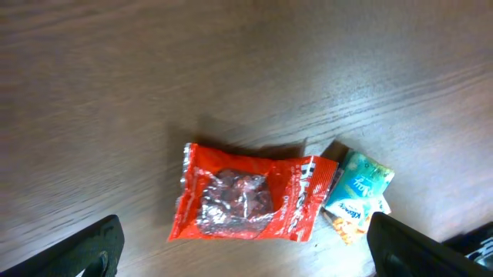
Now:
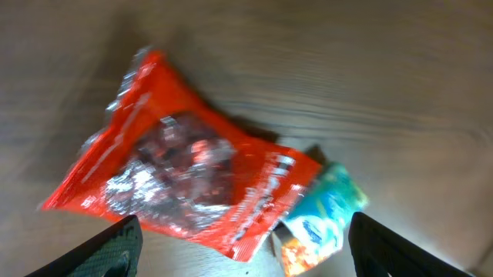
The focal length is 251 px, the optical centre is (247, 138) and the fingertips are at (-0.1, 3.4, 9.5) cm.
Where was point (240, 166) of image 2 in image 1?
[273, 184]
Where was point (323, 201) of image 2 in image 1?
[352, 186]
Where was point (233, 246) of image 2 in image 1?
[293, 233]
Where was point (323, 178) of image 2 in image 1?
[347, 168]
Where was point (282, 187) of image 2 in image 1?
[312, 185]
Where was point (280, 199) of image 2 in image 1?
[314, 194]
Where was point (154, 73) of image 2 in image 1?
[197, 154]
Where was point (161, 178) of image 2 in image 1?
[224, 209]
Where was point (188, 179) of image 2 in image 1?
[240, 204]
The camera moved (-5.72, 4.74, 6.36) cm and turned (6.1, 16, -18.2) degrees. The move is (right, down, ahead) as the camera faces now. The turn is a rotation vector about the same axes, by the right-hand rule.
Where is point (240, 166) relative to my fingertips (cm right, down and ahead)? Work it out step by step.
Match in image 1: (273, 184)
Lens distortion: small
Corrected for the turn = (273, 184) rotated by (-6.1, -16, 18.2) degrees = (182, 208)
Shift in x = 182 - 240 = -58 px
Pixels from centre = 182 - 247 = -65 px
Depth = (focal length * move right - pixels from centre * move ahead) / shift = (251 * (-5.72) - (-65) * 6.36) / (-58) = (-1435.72 - (-413.4)) / (-58) = -1022.32 / (-58) = 17.6 cm
Right of the camera = (x - centre x) * depth / focal length = (240 - 247) * 17.6 / 251 = -0.5 cm
Down from the camera = (y - centre y) * depth / focal length = (166 - 138) * 17.6 / 251 = 2.0 cm
From the fingertips = (right, down, depth) - fingertips = (-0.5, 2.0, 17.6) - (-0.1, 3.4, 9.5) = (-0.4, -1.4, 8.1) cm
Between the fingers? no
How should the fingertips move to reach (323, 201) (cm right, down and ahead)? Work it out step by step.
Match in image 1: (352, 186)
Lens distortion: small
Corrected for the turn = (352, 186) rotated by (-6.1, -16, 18.2) degrees = (256, 229)
Shift in x = 256 - 323 = -67 px
Pixels from centre = 256 - 247 = 9 px
Depth = (focal length * move right - pixels from centre * move ahead) / shift = (251 * (-5.72) - 9 * 6.36) / (-67) = (-1435.72 - 57.24) / (-67) = -1492.96 / (-67) = 22.3 cm
Right of the camera = (x - centre x) * depth / focal length = (323 - 247) * 22.3 / 251 = 6.8 cm
Down from the camera = (y - centre y) * depth / focal length = (201 - 138) * 22.3 / 251 = 5.6 cm
From the fingertips = (right, down, depth) - fingertips = (6.8, 5.6, 22.3) - (-0.1, 3.4, 9.5) = (6.9, 2.2, 12.8) cm
Between the fingers? no
